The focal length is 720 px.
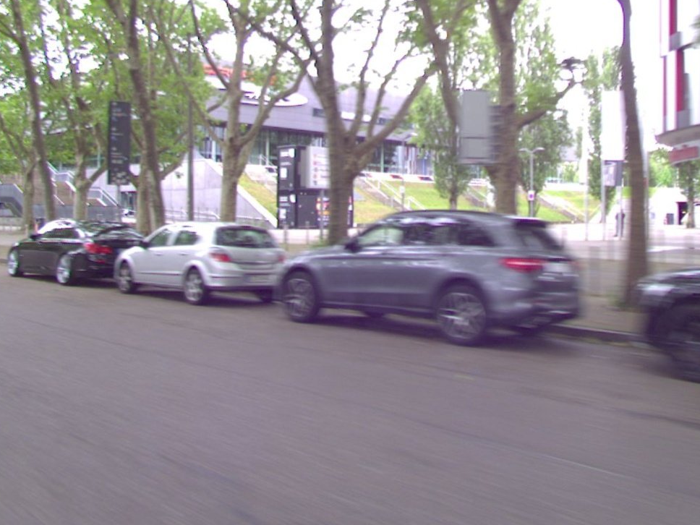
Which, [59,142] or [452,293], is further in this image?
[59,142]

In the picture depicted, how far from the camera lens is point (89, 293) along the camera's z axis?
14378 mm

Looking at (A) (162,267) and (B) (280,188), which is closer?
(A) (162,267)

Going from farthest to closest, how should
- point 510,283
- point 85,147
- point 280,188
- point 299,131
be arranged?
point 299,131 → point 280,188 → point 85,147 → point 510,283

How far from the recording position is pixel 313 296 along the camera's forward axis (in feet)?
34.2

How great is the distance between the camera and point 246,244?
12.8 meters

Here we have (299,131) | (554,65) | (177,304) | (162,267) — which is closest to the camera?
(177,304)

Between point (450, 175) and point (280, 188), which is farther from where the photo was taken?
point (280, 188)

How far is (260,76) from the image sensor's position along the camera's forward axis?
41.3 meters

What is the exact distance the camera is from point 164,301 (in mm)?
13182

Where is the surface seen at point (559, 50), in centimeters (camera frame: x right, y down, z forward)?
(689, -678, 2277)

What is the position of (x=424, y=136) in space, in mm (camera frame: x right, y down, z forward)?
(5296, -8770, 50806)

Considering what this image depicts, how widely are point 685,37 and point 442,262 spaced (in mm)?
21406

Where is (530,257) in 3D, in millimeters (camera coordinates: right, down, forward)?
(2110, -50, 8321)

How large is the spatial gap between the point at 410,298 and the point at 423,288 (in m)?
0.30

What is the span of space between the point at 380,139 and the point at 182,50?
19.2m

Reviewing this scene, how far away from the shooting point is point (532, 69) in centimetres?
7228

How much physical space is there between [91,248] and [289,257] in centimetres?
683

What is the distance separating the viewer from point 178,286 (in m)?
13.2

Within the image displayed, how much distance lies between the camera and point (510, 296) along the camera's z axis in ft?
27.2

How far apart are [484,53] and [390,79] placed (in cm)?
2402

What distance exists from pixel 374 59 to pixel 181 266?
16.7 m

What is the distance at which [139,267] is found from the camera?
46.8 ft
